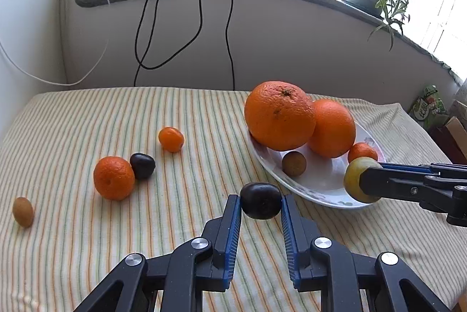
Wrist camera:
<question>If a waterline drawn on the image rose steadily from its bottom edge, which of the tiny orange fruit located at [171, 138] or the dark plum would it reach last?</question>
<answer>the tiny orange fruit</answer>
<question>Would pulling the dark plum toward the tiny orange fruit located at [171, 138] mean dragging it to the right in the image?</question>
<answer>no</answer>
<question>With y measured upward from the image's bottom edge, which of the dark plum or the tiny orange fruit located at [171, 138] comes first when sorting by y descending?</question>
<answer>the tiny orange fruit</answer>
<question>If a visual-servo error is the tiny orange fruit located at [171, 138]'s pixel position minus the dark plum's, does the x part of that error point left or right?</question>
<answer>left</answer>
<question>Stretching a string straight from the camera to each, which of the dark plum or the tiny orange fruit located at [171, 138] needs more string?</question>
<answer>the tiny orange fruit</answer>
